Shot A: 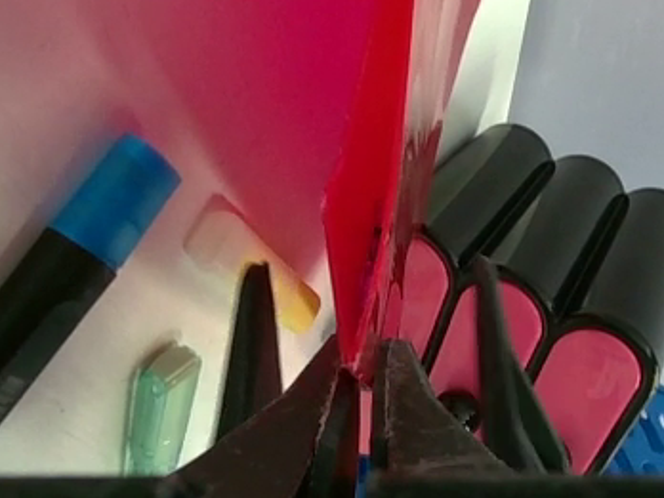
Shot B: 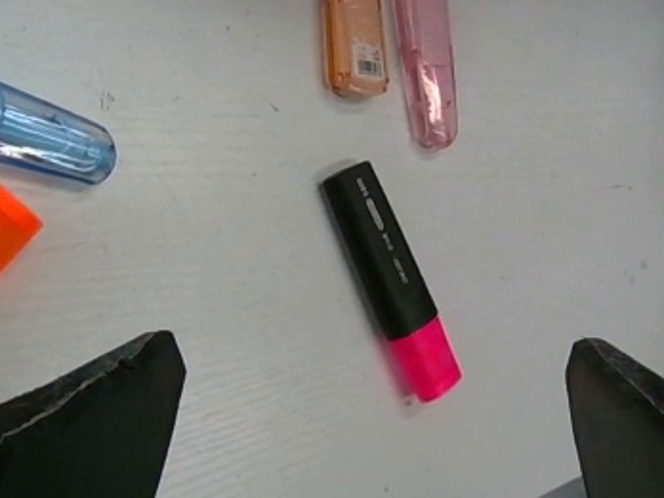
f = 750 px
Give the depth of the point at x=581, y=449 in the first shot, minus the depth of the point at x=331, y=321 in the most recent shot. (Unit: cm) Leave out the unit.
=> 11.1
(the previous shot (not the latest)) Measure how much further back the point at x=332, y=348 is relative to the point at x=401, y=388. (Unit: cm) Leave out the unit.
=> 2.3
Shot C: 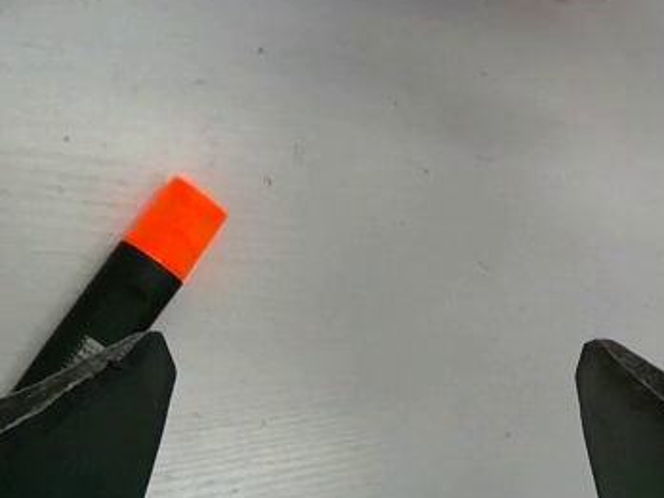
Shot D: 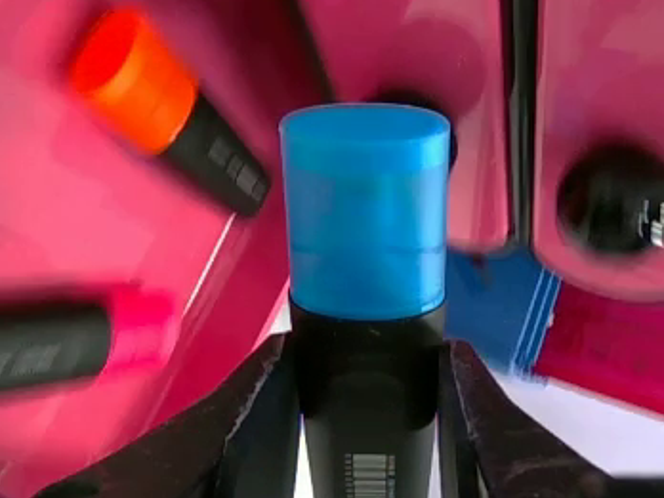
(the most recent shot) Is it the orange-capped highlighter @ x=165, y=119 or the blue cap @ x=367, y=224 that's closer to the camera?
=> blue cap
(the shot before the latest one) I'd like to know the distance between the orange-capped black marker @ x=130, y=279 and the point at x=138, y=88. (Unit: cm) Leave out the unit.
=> 7.6
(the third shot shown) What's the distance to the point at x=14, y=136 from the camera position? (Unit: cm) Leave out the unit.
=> 27.6
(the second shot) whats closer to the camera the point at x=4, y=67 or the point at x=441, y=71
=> point at x=4, y=67
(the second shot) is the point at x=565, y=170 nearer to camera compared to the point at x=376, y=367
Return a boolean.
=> false
